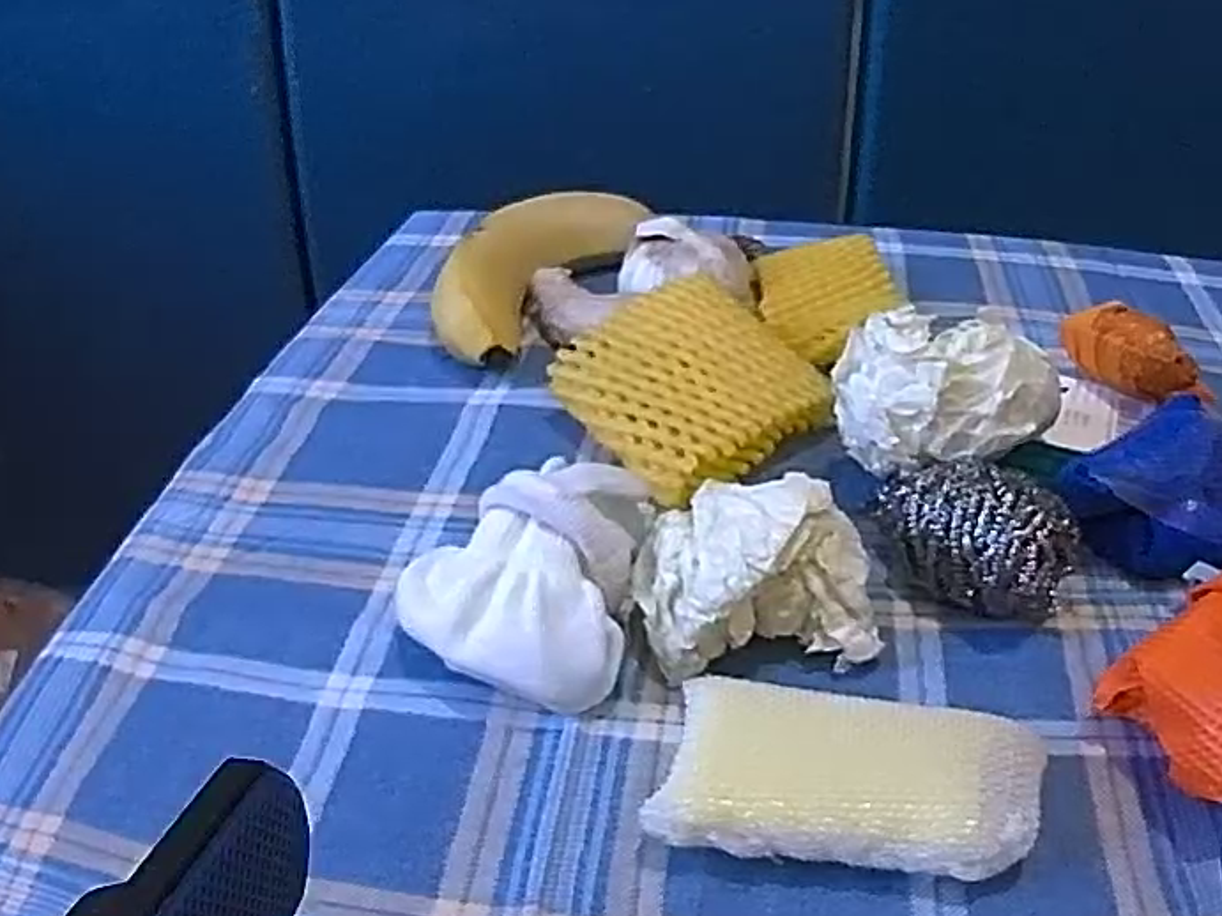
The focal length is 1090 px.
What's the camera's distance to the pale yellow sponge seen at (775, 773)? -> 234 millimeters
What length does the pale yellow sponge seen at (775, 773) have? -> 83 millimeters
